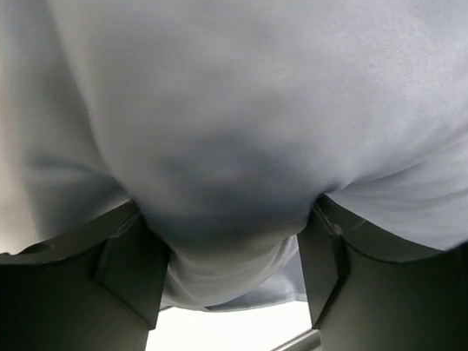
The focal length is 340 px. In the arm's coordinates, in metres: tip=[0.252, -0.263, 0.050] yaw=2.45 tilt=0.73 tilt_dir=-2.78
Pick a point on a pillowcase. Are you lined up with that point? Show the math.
Pillowcase: pixel (244, 64)
Going straight down, the gripper lands at: (233, 184)
Error right in the picture: about -0.002 m
Error up in the picture: about 0.051 m
Picture right, in the arm's axes = (cos(yaw), sin(yaw)) = (cos(2.45), sin(2.45)) = (-0.770, 0.638)
Picture up, in the arm's axes = (-sin(yaw), cos(yaw)) = (-0.638, -0.770)
Move = error right * picture right + error up * picture up = -0.002 * (-0.770, 0.638) + 0.051 * (-0.638, -0.770) = (-0.031, -0.041) m
New position = tip + move = (0.252, -0.263) + (-0.031, -0.041) = (0.221, -0.304) m
Length of the move = sqrt((-0.031)^2 + (-0.041)^2) = 0.051 m
Lined up (within 0.02 m)? 0.051 >= 0.02, so no
